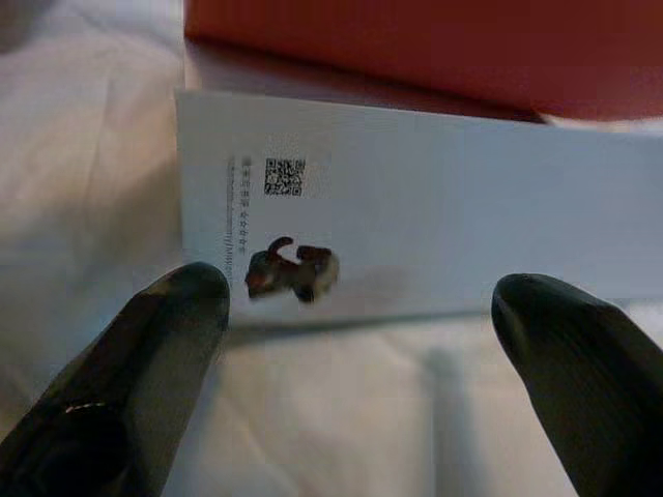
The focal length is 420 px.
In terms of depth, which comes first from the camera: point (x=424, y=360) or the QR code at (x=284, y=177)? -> QR code at (x=284, y=177)
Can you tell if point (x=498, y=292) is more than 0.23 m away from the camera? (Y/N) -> N.
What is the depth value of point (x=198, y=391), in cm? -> 8.6
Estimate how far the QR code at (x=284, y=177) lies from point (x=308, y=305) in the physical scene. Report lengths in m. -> 0.038
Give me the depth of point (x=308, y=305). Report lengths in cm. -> 12.0
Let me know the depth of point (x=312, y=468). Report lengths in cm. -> 10.8
